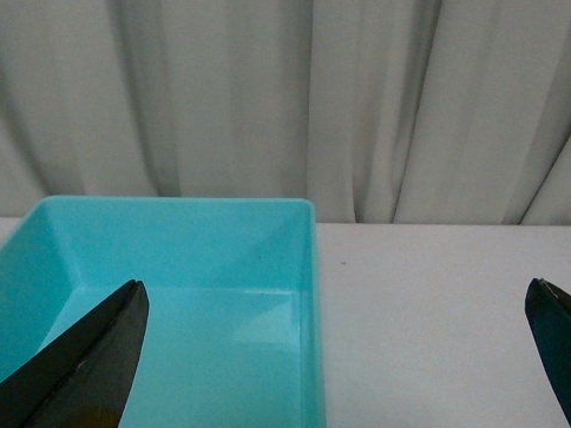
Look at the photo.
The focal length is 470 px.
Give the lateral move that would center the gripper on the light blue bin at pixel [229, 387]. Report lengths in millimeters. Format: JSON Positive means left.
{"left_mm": 54}
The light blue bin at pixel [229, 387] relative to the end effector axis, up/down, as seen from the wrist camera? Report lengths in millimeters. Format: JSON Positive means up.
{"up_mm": -249}
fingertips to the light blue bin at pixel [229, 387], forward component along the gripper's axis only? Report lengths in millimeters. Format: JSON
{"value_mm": 160}
